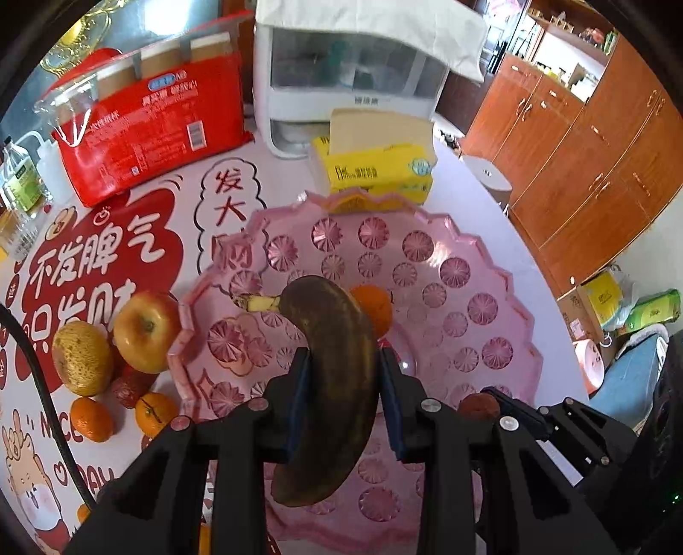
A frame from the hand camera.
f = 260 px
distance from camera to the surface at [154, 118]	0.218 m
range the surface at [181, 140] to the surface at [538, 311]	0.545 m
depth at the surface at [375, 357]	0.110 m
distance camera to the surface at [468, 153]	1.712 m
distance the surface at [468, 153] to the surface at [154, 118]	2.139 m
farther from viewpoint the surface at [173, 252] vs the surface at [538, 311]	the surface at [538, 311]
